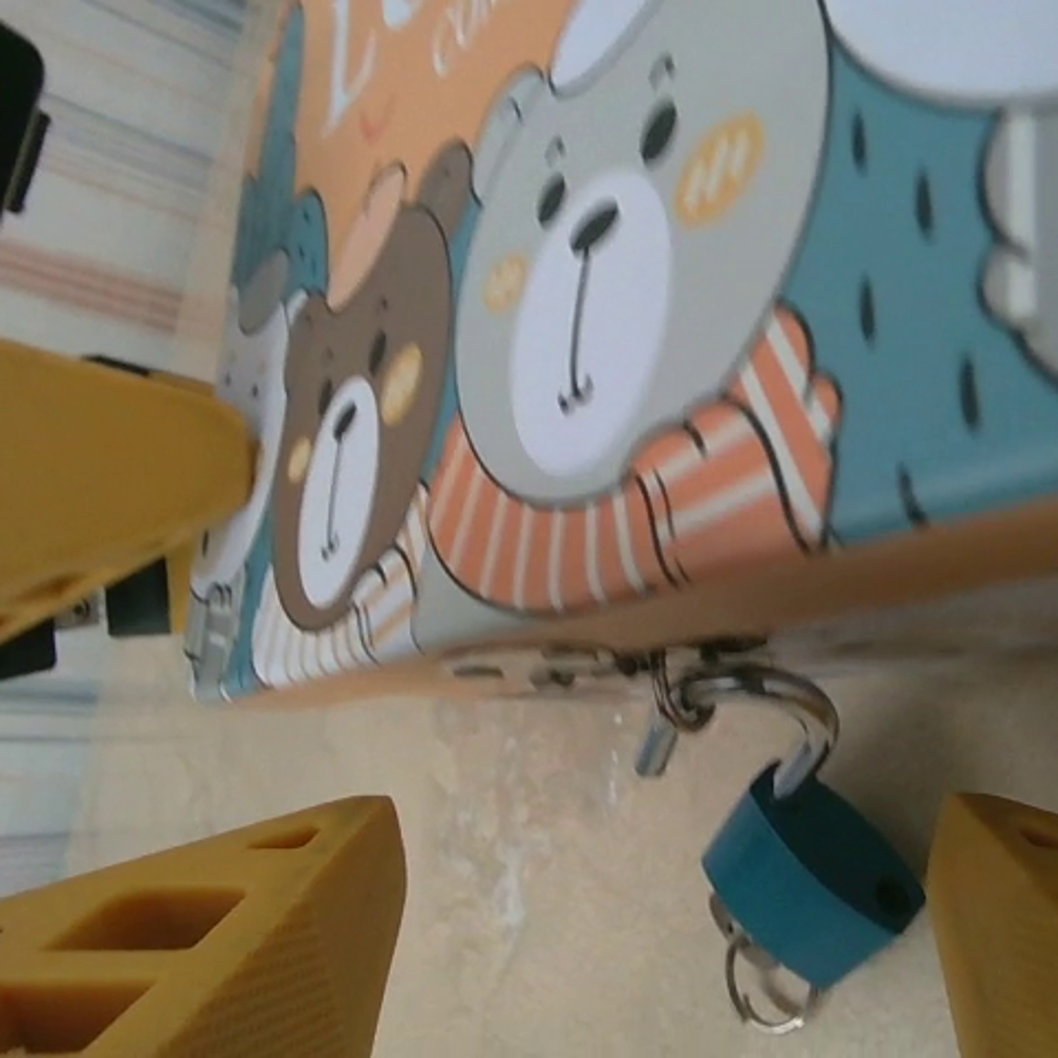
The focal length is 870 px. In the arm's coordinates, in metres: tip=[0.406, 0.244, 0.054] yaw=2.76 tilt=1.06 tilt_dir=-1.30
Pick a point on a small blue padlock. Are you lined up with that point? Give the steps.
Small blue padlock: pixel (818, 871)
Spot straight below the gripper: (792, 832)
Error right in the image ≈ 0.002 m
Error up in the image ≈ -0.005 m
Image right, in the arm's axes = (cos(yaw), sin(yaw)) = (cos(2.76), sin(2.76)) = (-0.928, 0.372)
Image up, in the arm's axes = (-sin(yaw), cos(yaw)) = (-0.372, -0.928)
Move = error right × image right + error up × image up = 0.002 × (-0.928, 0.372) + (-0.005) × (-0.372, -0.928) = (0.000, 0.005) m
Target = tip + move = (0.406, 0.244) + (0.000, 0.005) = (0.406, 0.249) m
Distance to move = √(0.000² + 0.005²) = 0.005 m
Lined up (within 0.02 m)? 0.005 < 0.02, so yes
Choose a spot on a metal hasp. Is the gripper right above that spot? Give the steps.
Metal hasp: pixel (697, 677)
Spot straight below the gripper: (792, 832)
Error right in the image ≈ 0.008 m (as if seen from straight overhead; perspective puts the point's pixel left of the landing spot)
Error up in the image ≈ 0.016 m
Image right, in the arm's axes = (cos(yaw), sin(yaw)) = (cos(2.76), sin(2.76)) = (-0.928, 0.372)
Image up, in the arm's axes = (-sin(yaw), cos(yaw)) = (-0.372, -0.928)
Move = error right × image right + error up × image up = 0.008 × (-0.928, 0.372) + 0.016 × (-0.372, -0.928) = (-0.013, -0.012) m
Target = tip + move = (0.406, 0.244) + (-0.013, -0.012) = (0.393, 0.232) m
Distance to move = √((-0.013)² + (-0.012)²) = 0.018 m
Lined up (within 0.02 m)? 0.018 < 0.02, so yes
